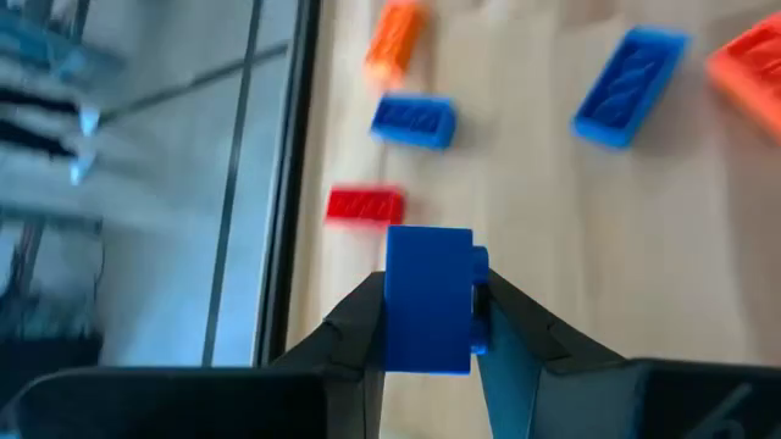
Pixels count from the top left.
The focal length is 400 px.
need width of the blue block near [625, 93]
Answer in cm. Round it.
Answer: Approx. 3 cm
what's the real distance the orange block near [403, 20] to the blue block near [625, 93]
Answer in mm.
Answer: Approx. 193 mm
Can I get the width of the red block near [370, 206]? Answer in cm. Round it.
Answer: Approx. 3 cm
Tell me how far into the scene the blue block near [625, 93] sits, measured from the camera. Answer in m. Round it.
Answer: Approx. 0.23 m
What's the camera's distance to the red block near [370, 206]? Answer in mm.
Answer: Approx. 315 mm
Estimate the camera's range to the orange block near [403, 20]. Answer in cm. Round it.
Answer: Approx. 34 cm
